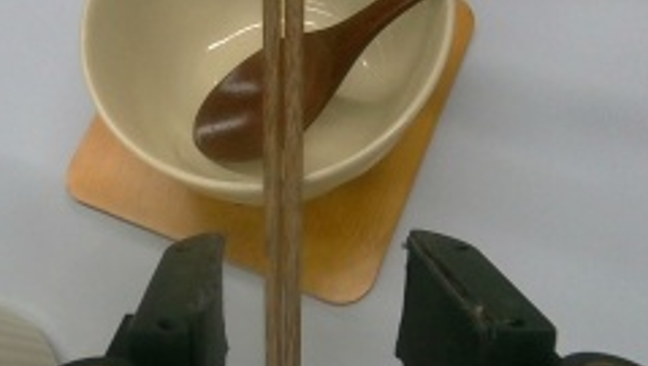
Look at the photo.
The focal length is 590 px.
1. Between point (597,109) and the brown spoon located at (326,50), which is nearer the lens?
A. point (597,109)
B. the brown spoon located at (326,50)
B
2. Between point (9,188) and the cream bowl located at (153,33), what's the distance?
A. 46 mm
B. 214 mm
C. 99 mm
C
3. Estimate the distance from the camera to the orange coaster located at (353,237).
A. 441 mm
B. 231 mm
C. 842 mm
B
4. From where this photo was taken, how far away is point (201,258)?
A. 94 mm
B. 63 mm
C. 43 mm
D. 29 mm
A
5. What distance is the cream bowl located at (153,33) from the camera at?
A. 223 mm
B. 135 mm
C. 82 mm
A
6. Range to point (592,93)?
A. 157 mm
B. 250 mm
B
